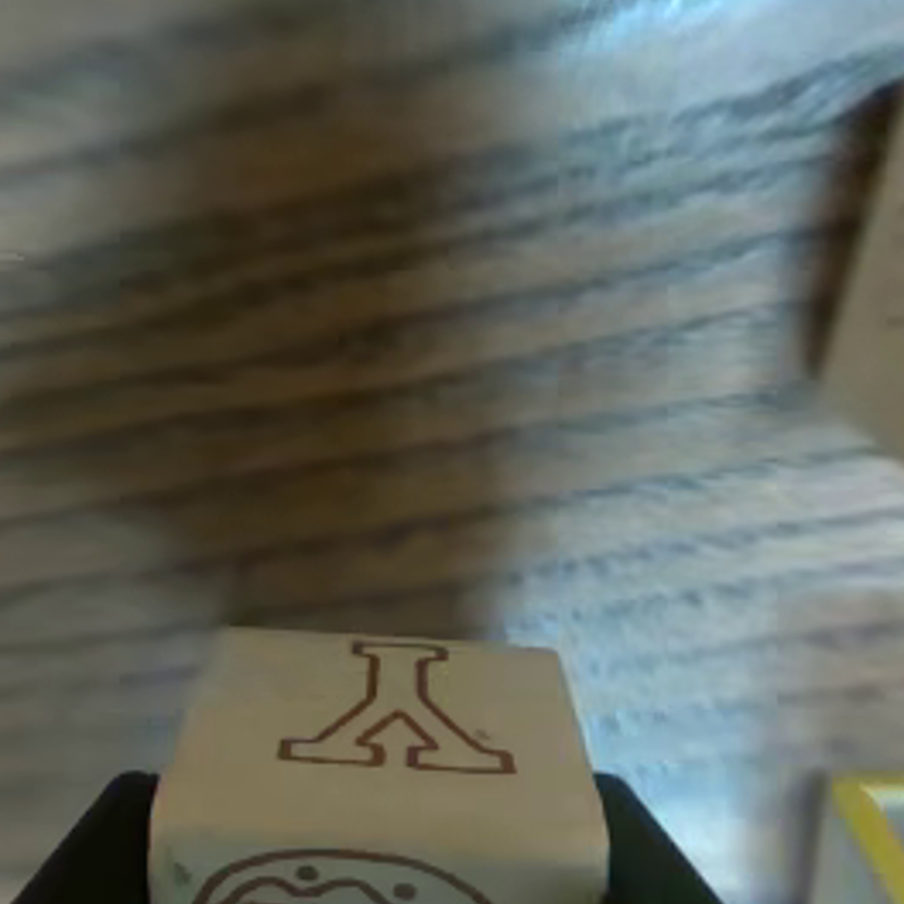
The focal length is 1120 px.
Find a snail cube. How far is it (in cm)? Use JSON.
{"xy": [381, 820], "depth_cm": 7.3}
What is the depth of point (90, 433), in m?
0.116
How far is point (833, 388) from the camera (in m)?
0.103
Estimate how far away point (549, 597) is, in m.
0.118
